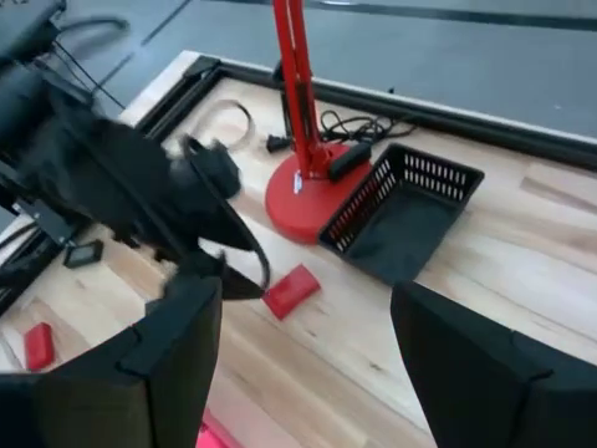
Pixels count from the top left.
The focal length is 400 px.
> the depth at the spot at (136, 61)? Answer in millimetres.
2888 mm.
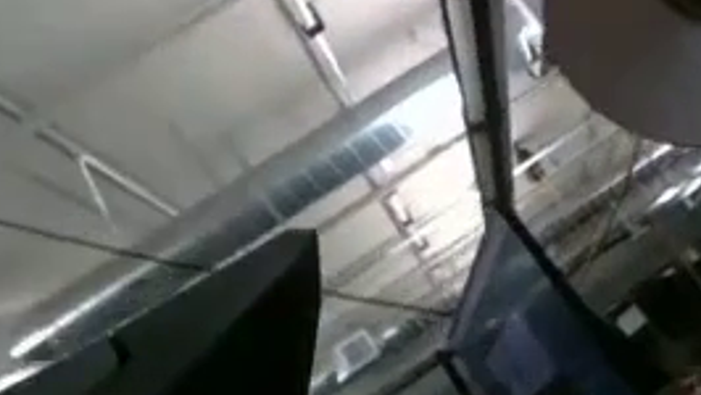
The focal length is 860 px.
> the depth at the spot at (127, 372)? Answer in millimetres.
72 mm.
